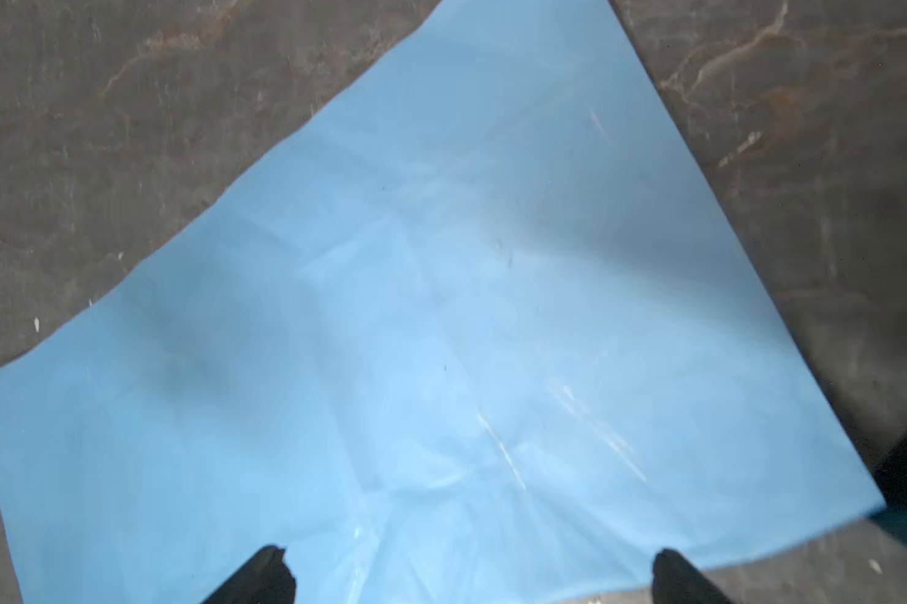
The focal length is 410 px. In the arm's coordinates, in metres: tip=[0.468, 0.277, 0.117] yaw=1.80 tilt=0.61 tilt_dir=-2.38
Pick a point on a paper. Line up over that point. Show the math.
Paper: at (452, 368)
Going straight down, the gripper lands at: (551, 460)
Offset right in the picture ≈ -0.048 m
Offset up in the picture ≈ 0.039 m
Picture right, in the arm's axes = (cos(yaw), sin(yaw)) = (cos(1.80), sin(1.80)) = (-0.227, 0.974)
Picture up, in the arm's axes = (-sin(yaw), cos(yaw)) = (-0.974, -0.227)
Move = offset right × picture right + offset up × picture up = -0.048 × (-0.227, 0.974) + 0.039 × (-0.974, -0.227) = (-0.027, -0.056) m
Goal = tip + move = (0.468, 0.277) + (-0.027, -0.056) = (0.441, 0.221) m
Length of the move = √((-0.027)² + (-0.056)²) = 0.062 m
Already lined up (within 0.02 m)? 0.062 ≥ 0.02, so no
